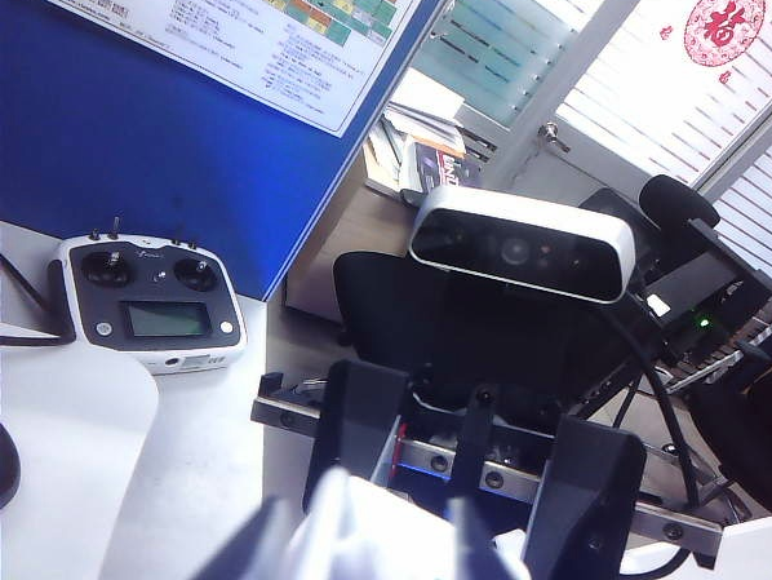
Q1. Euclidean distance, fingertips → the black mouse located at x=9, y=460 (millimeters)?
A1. 380mm

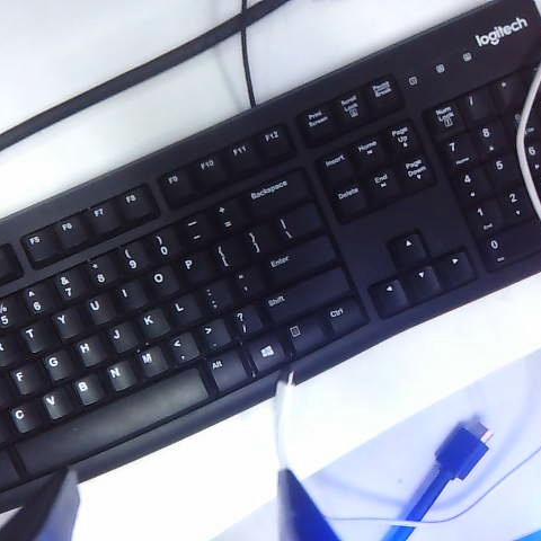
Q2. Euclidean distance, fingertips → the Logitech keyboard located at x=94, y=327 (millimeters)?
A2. 200mm

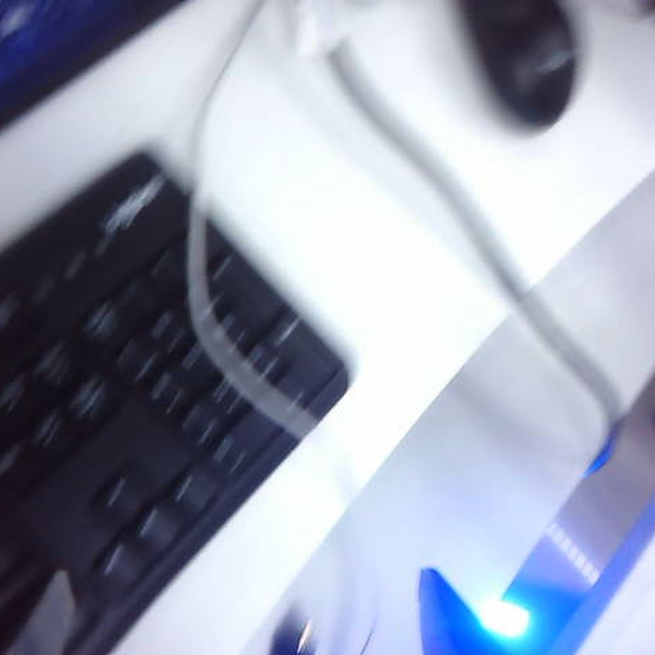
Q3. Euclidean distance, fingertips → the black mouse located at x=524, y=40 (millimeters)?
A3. 340mm

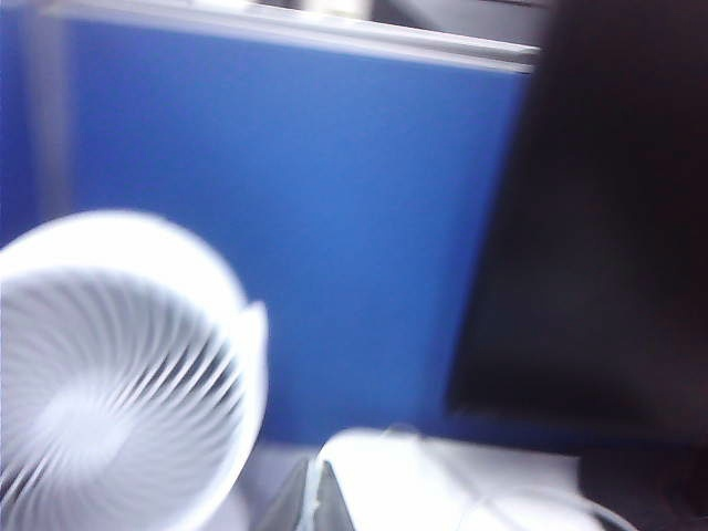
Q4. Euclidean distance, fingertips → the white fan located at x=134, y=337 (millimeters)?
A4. 224mm

